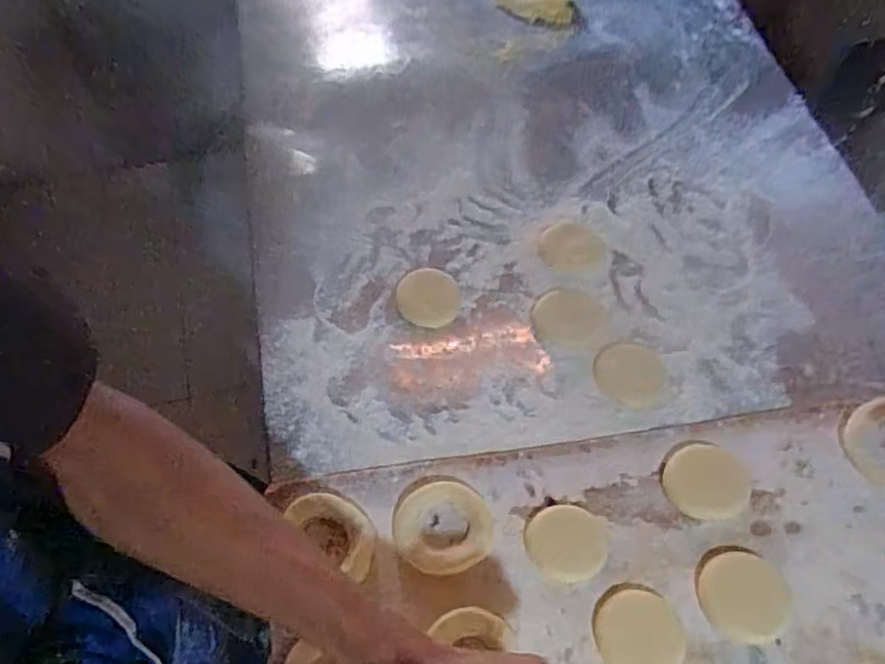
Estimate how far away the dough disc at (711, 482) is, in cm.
49.9
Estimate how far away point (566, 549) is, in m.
0.477
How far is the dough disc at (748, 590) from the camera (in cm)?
45.9
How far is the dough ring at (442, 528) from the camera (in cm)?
48.0
